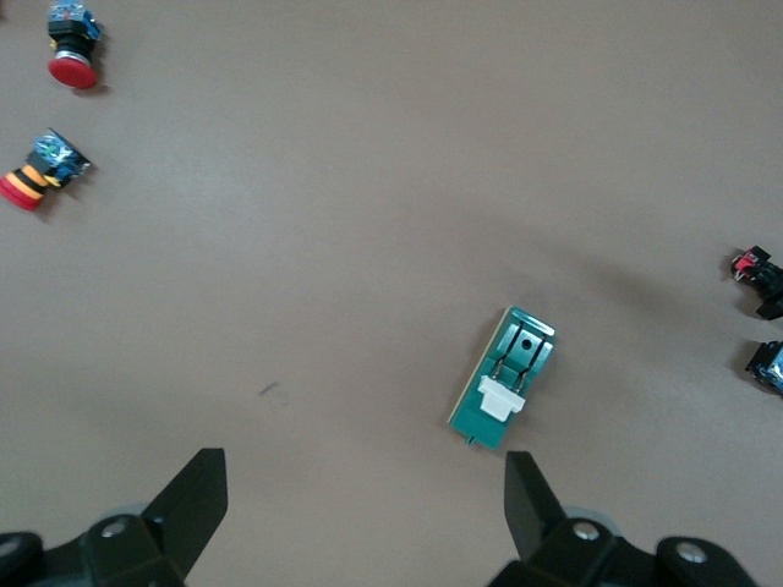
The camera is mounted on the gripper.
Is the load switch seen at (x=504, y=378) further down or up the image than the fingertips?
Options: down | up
up
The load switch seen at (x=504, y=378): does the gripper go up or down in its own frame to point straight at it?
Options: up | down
down
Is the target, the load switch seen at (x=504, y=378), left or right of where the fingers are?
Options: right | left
right
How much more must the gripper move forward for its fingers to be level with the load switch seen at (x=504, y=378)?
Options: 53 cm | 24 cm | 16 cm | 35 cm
24 cm
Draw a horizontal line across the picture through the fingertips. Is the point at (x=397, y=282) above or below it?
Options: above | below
above
